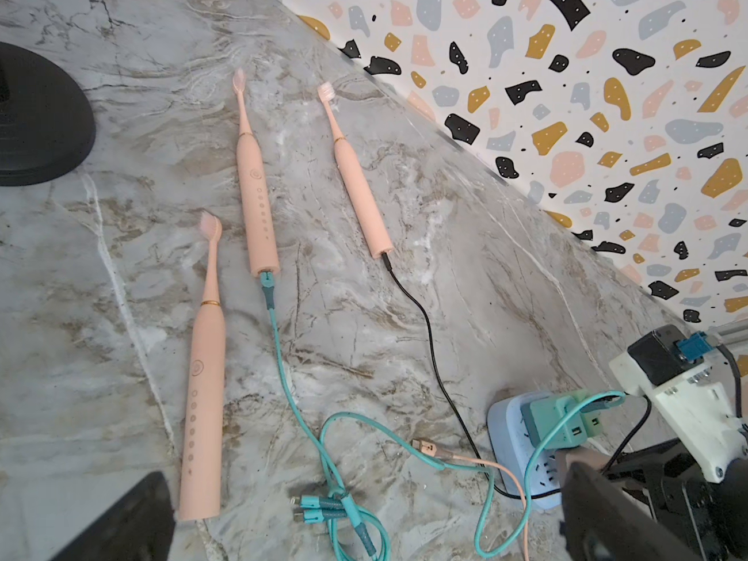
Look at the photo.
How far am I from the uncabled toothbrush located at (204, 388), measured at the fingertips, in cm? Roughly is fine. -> About 21 cm.
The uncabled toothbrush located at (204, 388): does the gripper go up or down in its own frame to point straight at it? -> Down.
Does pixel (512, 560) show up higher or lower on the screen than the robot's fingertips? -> Lower.
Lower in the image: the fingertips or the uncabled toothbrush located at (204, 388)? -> The fingertips.
